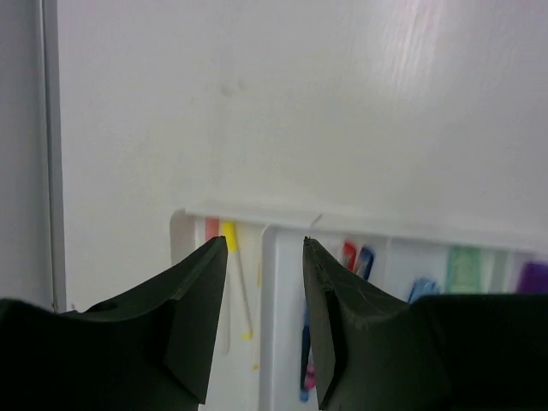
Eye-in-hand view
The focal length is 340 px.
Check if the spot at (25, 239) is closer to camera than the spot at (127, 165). no
